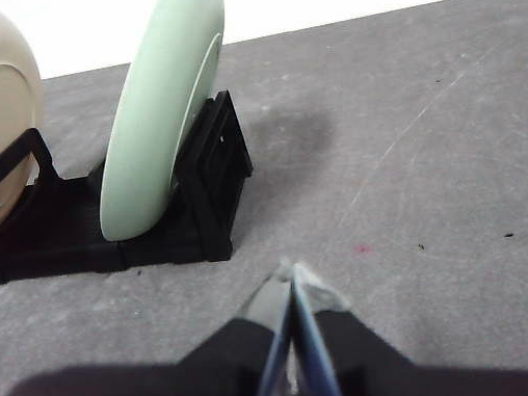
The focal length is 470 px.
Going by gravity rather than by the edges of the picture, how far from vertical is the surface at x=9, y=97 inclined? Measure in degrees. 28 deg.
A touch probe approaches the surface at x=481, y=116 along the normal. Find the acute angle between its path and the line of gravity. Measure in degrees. 0 deg.
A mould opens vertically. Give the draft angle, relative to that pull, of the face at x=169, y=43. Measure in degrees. 17 deg.
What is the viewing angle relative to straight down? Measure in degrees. 56 deg.
